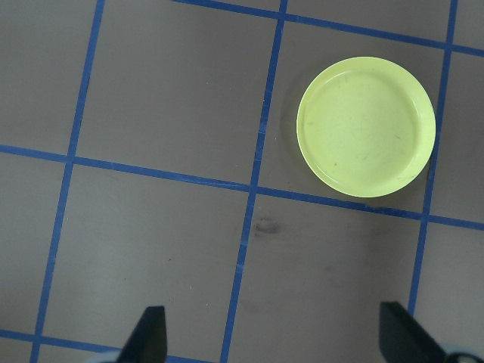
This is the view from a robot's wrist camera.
breadth of the yellow plate at (367, 128):
0.184 meters
depth at the yellow plate at (367, 128):
0.471 meters
